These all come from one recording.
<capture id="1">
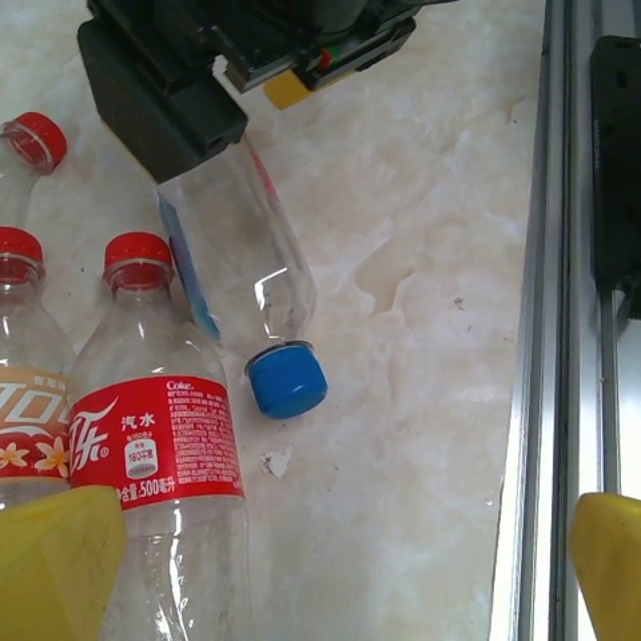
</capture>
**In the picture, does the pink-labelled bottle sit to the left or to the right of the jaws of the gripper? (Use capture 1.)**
left

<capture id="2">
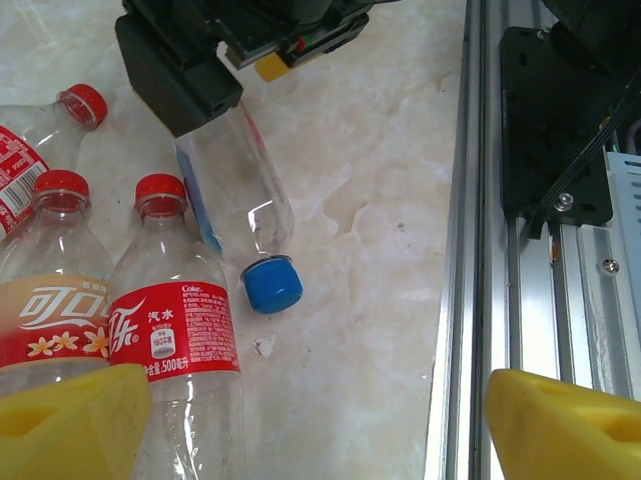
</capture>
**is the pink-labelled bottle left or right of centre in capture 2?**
left

